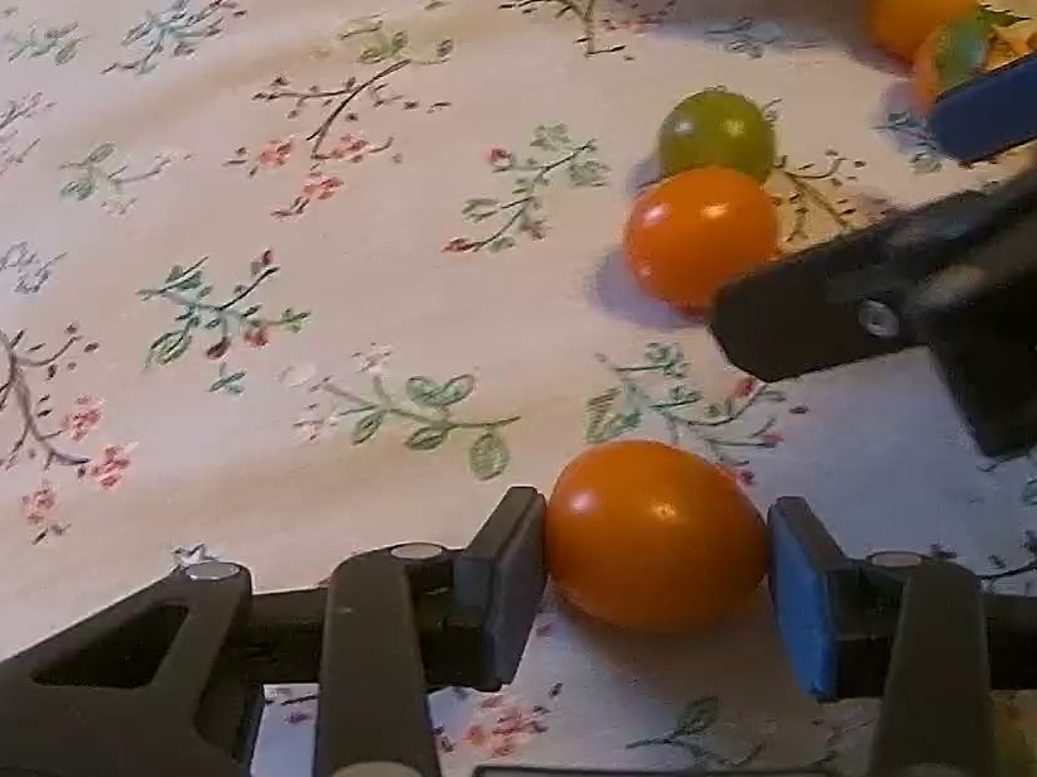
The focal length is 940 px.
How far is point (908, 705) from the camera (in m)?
0.072
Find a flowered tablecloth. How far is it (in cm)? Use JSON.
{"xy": [244, 193], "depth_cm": 22.3}
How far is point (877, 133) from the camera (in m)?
0.259
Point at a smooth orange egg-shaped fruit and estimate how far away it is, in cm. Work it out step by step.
Pixel: (656, 536)
Opposite edges: (655, 440), (655, 635)
Apparent span = 635 - 440 = 195 px
Real span ≈ 3.1 cm
Distance from the camera = focal length · real span / apparent span = 940 · 3.1 / 195 = 14.9 cm
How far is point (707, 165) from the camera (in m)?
0.219
